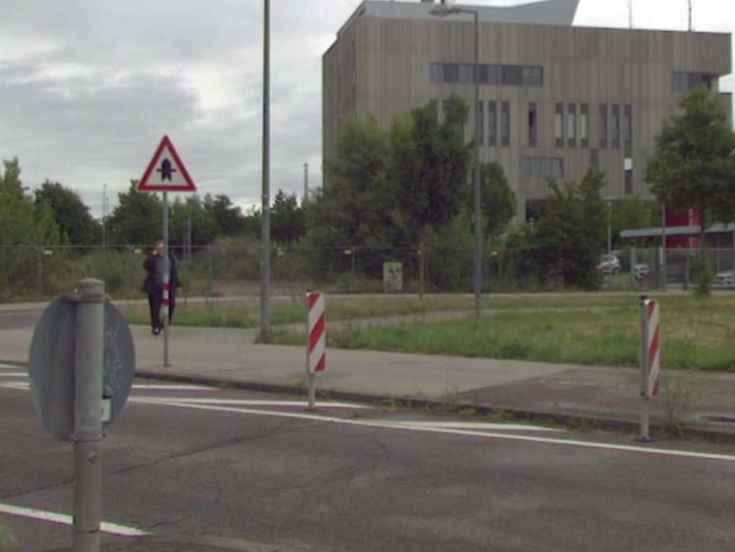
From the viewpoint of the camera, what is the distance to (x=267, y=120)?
16.6m

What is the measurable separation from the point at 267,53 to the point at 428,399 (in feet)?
25.1

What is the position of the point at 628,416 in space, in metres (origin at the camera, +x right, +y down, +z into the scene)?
(2.53, 1.32, 9.85)

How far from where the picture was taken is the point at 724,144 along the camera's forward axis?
34.6m

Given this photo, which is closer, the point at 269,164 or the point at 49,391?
the point at 49,391

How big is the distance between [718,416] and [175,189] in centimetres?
750

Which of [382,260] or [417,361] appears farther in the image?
[382,260]

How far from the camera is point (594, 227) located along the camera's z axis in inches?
1827

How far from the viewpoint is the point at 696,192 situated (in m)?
34.1

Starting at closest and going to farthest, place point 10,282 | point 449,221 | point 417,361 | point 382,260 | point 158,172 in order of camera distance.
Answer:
point 158,172, point 417,361, point 449,221, point 10,282, point 382,260

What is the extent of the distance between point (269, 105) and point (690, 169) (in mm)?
22432

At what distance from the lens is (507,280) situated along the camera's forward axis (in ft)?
159

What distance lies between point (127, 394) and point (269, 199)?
5.18 metres

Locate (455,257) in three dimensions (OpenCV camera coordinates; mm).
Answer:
(3923, -862, 45314)

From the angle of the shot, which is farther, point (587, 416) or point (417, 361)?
point (417, 361)

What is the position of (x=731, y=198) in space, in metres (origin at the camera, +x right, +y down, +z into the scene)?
(12.17, -2.57, 33.96)

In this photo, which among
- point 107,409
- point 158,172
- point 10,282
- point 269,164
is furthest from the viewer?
point 10,282

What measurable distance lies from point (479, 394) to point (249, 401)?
2695mm

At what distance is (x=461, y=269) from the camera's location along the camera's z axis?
148 feet

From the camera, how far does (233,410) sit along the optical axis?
11304 mm

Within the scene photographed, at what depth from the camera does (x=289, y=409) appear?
10.9 meters

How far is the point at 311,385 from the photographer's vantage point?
41.9 ft

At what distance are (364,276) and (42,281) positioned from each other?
15.3m
